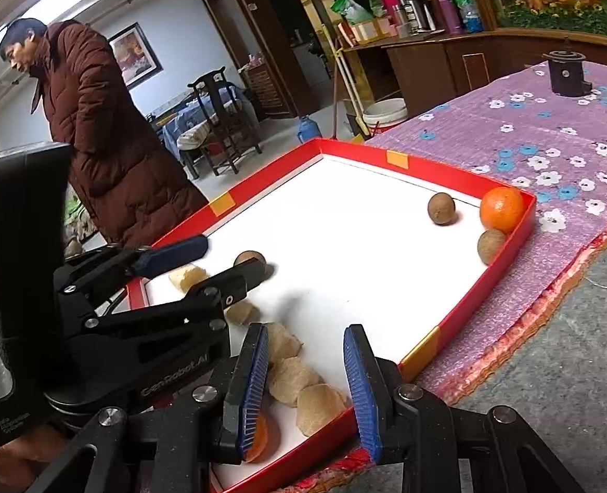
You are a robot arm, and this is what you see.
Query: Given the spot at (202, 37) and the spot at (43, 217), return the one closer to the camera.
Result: The spot at (43, 217).
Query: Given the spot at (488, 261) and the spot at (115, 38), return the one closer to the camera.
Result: The spot at (488, 261).
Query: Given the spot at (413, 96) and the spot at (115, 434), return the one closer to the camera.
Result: The spot at (115, 434).
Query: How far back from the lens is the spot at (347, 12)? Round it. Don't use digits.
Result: Five feet.
